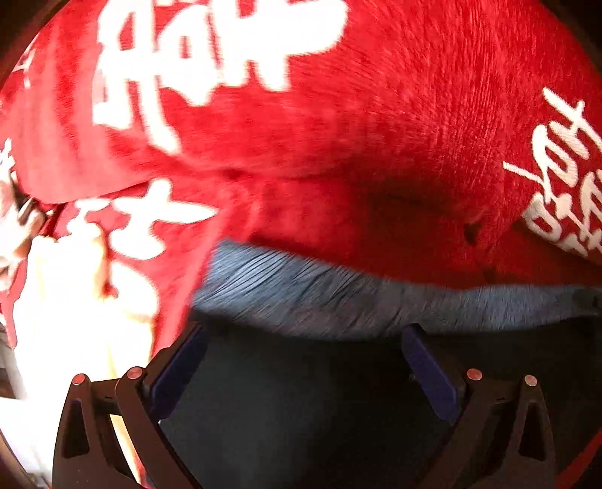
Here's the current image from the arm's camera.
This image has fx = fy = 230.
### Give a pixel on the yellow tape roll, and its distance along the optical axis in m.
I don't see the yellow tape roll anywhere in the frame.

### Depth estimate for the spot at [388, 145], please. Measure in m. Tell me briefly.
The spot at [388, 145] sits about 0.086 m away.

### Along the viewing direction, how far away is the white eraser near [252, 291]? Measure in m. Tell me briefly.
I can't find the white eraser in this picture.

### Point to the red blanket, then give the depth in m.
[376, 151], 0.091 m

